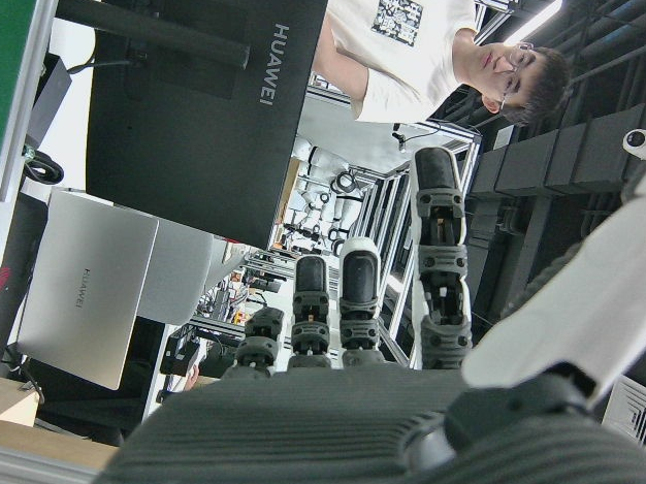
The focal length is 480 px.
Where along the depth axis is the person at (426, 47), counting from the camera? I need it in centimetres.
About 127.9 centimeters.

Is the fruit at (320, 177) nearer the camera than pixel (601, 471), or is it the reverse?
I can't see the fruit here.

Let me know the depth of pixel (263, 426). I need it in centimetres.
About 9.3 centimeters.

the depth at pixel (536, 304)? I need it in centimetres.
About 8.6 centimeters.

